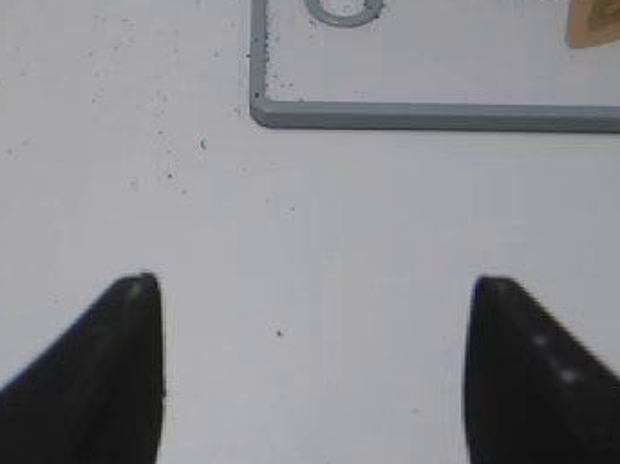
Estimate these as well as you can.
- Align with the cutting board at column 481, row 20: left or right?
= right
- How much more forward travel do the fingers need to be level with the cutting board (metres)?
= 0.342
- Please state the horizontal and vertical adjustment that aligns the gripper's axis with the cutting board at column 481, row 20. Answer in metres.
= right 0.089; down 0.045
